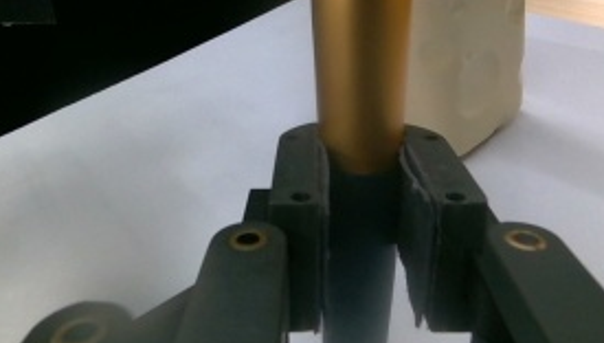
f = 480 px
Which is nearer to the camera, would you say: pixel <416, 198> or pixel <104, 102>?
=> pixel <416, 198>
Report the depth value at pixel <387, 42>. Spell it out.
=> seven centimetres
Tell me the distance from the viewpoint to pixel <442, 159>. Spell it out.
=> eight centimetres
